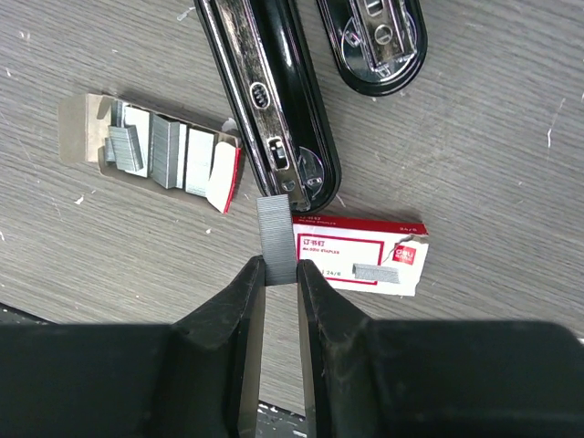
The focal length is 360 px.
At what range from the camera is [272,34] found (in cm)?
13.4

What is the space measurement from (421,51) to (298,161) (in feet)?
0.213

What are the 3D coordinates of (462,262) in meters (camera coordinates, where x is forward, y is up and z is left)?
(0.189, -0.021, -0.093)

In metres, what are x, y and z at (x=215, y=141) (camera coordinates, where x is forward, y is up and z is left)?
(0.174, 0.040, 0.035)

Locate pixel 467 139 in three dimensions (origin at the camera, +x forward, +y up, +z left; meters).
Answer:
(0.160, 0.038, -0.081)

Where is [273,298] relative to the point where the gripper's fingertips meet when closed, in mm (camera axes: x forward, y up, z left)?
(72, -29, 6)

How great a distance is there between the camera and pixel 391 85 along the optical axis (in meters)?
0.148

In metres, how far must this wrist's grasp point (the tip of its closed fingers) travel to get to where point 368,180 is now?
0.063

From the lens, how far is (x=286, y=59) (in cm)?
14.1

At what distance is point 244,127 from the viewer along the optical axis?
14.5 centimetres

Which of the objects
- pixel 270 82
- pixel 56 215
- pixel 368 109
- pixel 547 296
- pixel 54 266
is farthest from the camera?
pixel 54 266

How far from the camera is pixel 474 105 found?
15.3cm

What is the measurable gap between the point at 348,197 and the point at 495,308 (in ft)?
0.351

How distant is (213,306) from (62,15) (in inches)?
6.23

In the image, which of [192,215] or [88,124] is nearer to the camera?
[88,124]

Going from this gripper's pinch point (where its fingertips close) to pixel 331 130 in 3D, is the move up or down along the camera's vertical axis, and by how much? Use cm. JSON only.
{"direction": "up", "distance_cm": 6.1}

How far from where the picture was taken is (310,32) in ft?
0.491

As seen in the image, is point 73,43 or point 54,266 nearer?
point 73,43

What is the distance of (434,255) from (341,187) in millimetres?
63

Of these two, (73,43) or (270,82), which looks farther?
(73,43)

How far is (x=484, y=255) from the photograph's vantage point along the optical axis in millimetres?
185

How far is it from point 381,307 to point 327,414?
6.20 inches

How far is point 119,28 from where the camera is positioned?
16.0 cm

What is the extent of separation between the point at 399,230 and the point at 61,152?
0.548ft

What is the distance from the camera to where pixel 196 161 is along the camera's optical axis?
17.8cm

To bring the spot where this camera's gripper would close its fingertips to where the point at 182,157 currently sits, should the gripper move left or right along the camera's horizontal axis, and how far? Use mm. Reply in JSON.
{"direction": "left", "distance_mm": 50}

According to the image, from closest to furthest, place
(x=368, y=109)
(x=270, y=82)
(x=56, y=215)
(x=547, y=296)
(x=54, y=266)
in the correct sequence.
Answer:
(x=270, y=82), (x=368, y=109), (x=547, y=296), (x=56, y=215), (x=54, y=266)
